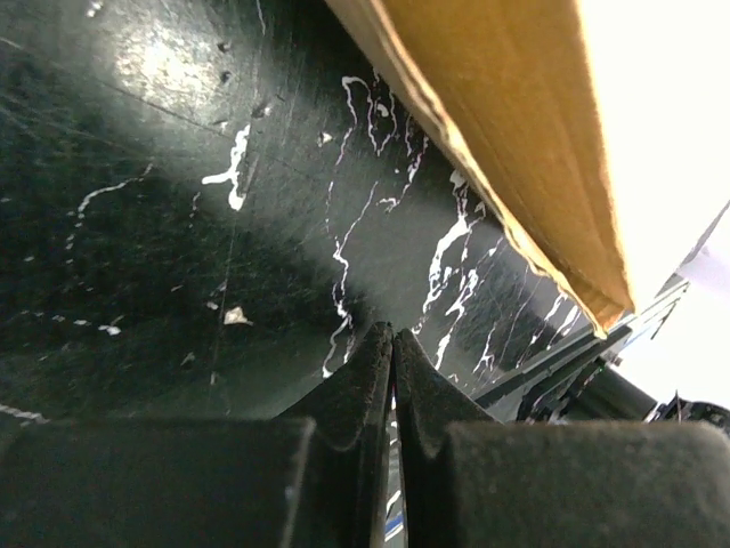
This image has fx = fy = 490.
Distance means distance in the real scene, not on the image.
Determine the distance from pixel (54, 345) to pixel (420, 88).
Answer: Around 75 mm
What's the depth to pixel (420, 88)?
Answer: Around 79 mm
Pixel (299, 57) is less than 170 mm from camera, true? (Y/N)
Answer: Y
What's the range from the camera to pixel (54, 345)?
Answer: Around 86 mm
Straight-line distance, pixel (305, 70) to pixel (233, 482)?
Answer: Around 75 mm
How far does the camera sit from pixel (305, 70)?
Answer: Around 88 mm
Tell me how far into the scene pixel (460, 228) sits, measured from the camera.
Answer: Around 155 mm
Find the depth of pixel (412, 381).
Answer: Around 98 mm
